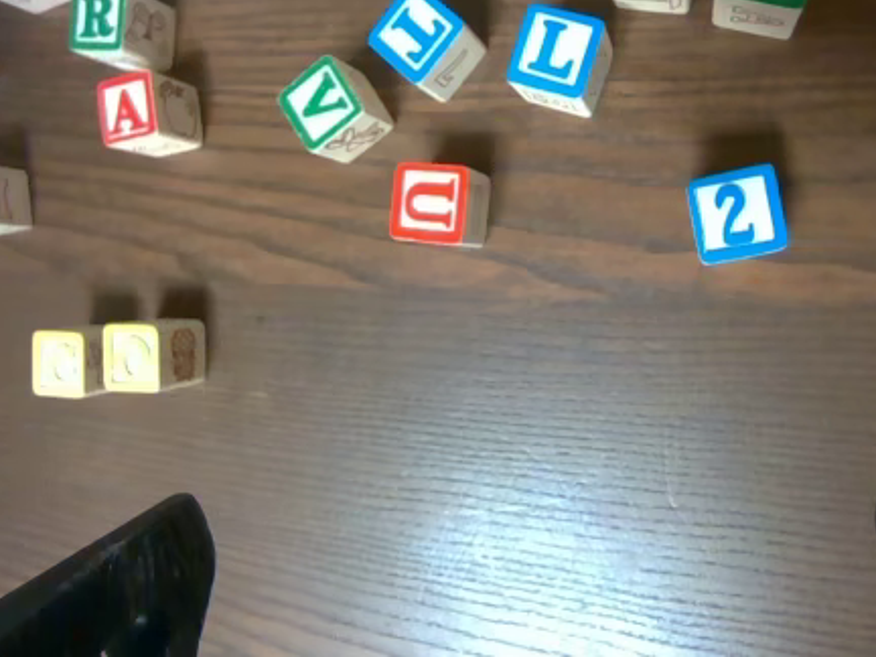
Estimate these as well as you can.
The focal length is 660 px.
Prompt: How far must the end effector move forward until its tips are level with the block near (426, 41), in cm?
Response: around 20 cm

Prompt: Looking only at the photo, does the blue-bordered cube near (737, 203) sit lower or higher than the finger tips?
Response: higher

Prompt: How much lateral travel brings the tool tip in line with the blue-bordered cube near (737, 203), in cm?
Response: right: 7 cm

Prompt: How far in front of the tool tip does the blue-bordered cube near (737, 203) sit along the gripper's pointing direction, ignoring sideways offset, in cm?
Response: around 15 cm

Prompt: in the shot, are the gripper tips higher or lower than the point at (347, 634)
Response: higher

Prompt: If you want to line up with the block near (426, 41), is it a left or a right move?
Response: left

